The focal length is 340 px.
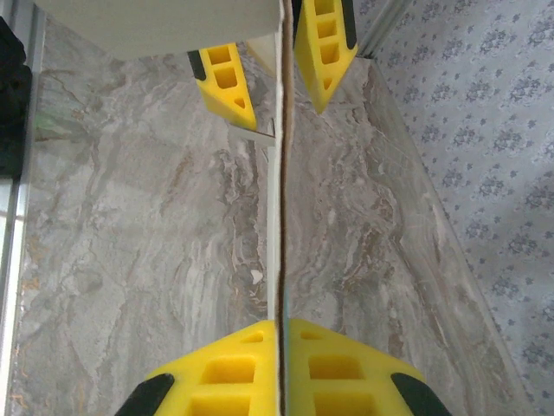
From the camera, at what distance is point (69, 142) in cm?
49.6

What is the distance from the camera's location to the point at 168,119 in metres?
0.574

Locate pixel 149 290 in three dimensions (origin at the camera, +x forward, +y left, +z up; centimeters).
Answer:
(44.0, 16.8, -10.8)

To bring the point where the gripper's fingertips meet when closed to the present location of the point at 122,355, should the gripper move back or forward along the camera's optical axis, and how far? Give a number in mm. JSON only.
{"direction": "forward", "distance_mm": 304}

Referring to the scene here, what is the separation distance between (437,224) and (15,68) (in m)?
0.725

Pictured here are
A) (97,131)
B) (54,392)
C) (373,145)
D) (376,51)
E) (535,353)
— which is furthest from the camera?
(376,51)

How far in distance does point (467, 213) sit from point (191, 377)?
28.62 inches

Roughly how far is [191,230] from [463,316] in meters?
0.491

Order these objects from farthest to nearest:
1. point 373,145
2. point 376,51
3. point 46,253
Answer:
point 376,51, point 373,145, point 46,253

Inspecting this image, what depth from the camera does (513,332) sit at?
0.599m

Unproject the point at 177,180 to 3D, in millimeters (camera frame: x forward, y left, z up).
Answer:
(527, 156, 43)

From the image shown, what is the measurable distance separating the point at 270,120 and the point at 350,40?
47.9 centimetres

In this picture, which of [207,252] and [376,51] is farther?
[376,51]

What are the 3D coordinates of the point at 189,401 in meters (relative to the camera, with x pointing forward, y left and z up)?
(0.057, 0.015, -0.033)

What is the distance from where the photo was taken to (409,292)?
57.6cm

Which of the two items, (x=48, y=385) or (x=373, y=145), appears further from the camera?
(x=373, y=145)

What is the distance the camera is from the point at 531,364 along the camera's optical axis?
1.883 ft

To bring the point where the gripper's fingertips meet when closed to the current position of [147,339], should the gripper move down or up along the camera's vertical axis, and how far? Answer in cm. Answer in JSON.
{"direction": "down", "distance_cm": 12.6}

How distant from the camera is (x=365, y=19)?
83.6cm

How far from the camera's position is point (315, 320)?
498 mm

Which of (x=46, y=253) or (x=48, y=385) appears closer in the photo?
(x=48, y=385)

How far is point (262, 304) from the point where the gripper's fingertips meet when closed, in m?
0.403

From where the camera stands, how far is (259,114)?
65.0 cm

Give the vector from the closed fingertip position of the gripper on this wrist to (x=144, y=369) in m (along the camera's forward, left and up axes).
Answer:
(0.305, 0.160, -0.156)

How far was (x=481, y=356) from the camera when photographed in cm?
56.7

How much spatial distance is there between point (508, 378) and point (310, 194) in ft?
1.498

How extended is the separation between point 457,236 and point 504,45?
0.362m
